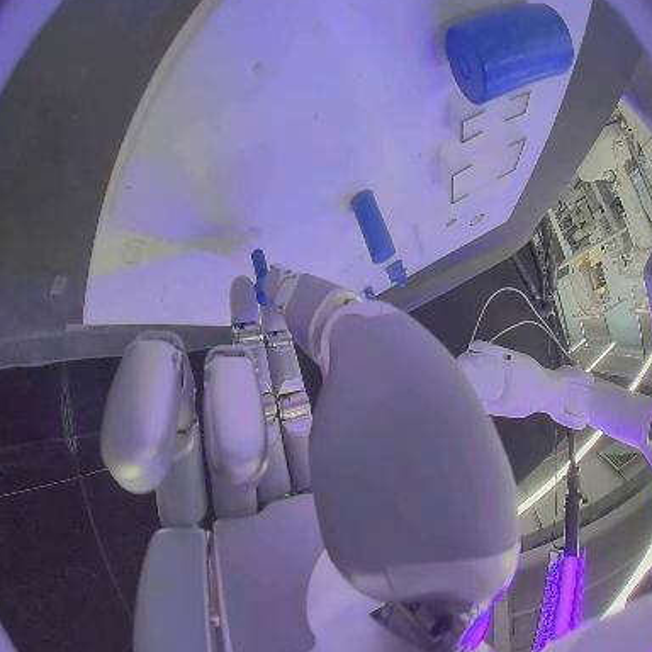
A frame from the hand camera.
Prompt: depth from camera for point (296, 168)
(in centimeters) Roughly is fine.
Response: I'd estimate 12cm.

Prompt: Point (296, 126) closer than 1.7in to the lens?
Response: no

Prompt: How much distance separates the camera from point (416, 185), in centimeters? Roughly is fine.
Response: Somewhere near 17cm.

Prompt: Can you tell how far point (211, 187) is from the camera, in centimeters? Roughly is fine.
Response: Looks like 11cm.

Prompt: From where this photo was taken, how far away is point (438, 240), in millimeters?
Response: 280mm or so.

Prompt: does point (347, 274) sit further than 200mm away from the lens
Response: yes

